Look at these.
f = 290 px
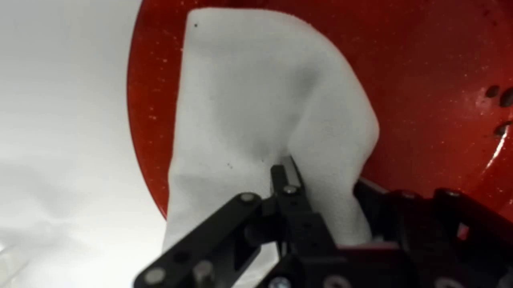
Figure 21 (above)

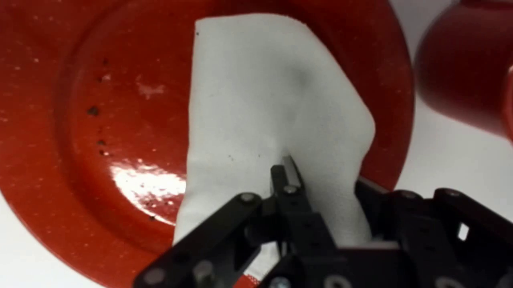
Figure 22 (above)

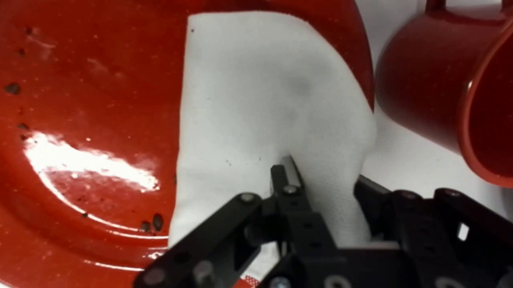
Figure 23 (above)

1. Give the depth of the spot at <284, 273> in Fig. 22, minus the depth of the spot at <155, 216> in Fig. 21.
-5.4 inches
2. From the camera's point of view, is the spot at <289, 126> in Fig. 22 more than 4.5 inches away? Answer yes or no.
yes
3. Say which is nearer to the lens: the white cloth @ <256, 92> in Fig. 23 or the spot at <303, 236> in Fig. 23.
the spot at <303, 236> in Fig. 23
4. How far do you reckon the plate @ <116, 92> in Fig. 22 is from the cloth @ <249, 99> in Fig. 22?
~3.5 inches
